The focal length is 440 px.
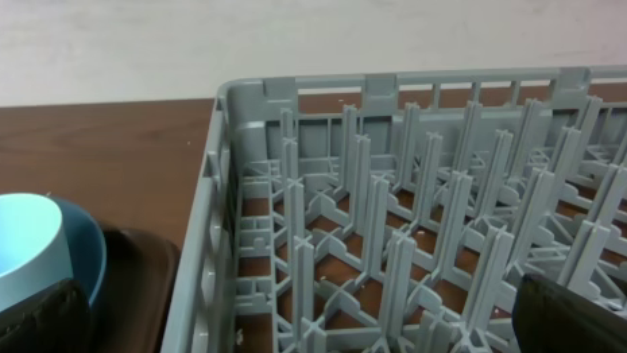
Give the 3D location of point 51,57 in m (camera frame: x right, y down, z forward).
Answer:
(-0.346, -0.158, 0.551)

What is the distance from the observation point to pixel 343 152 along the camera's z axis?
0.404 metres

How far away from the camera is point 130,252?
1.126ft

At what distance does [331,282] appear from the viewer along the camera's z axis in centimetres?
31.4

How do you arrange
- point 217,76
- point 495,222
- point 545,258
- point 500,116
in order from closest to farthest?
point 545,258
point 495,222
point 500,116
point 217,76

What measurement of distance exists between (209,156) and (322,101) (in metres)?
0.344

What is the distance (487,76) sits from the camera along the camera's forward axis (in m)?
0.411

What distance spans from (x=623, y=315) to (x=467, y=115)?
0.676 ft

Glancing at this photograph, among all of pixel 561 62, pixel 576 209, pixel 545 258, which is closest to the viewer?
pixel 545 258

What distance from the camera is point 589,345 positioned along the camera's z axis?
76mm

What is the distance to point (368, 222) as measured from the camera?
0.307 m

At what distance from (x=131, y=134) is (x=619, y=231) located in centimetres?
49.4

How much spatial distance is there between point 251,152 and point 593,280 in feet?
0.957

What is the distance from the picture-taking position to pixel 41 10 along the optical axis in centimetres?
51.8

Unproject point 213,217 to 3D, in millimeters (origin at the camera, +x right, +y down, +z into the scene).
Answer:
(-58, 24, 252)

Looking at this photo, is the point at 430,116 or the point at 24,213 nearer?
the point at 24,213

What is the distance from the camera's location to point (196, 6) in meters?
0.537

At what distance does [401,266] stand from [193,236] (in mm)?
114

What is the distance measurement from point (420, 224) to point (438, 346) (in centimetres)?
12.6

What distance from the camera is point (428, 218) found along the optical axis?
0.364 m

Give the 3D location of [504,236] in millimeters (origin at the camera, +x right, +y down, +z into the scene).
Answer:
(107, 33, 251)

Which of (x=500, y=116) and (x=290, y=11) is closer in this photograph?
(x=500, y=116)

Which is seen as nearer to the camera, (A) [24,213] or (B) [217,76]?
(A) [24,213]
